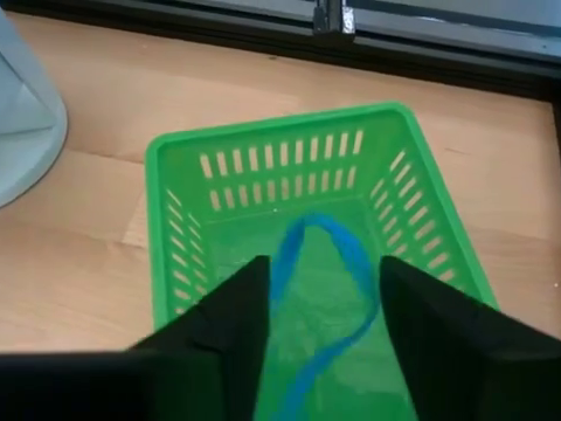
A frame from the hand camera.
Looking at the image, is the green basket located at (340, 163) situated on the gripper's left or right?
Confirmed: right.
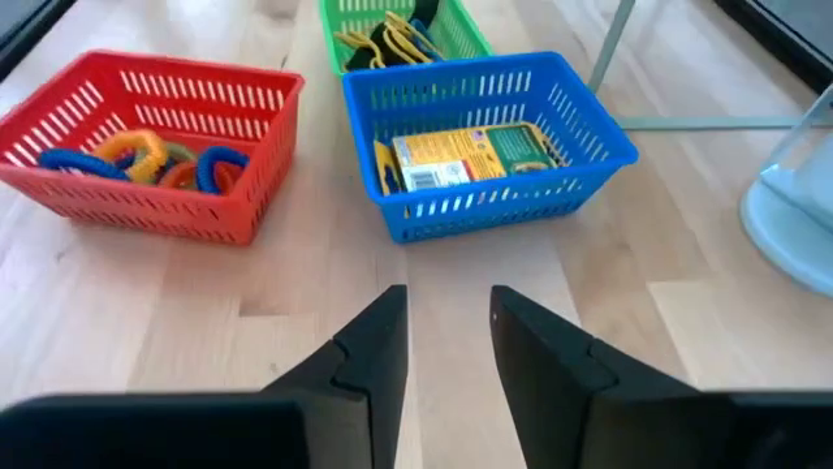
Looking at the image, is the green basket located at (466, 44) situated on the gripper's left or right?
Confirmed: right.
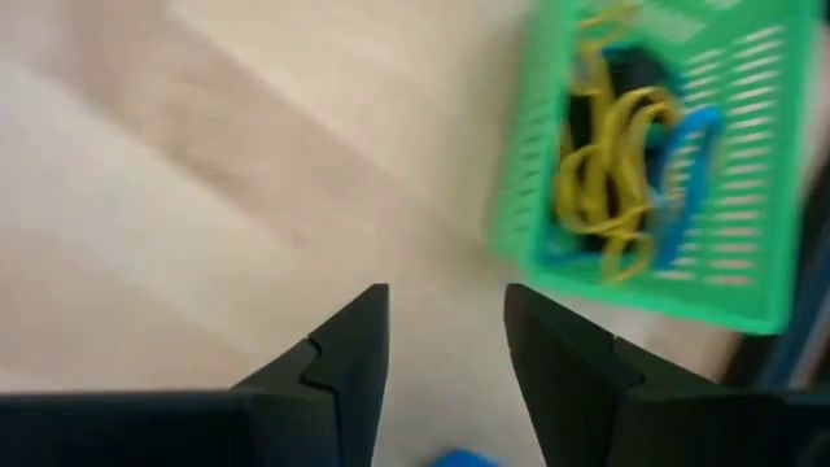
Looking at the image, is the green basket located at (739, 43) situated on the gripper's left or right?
Confirmed: right.
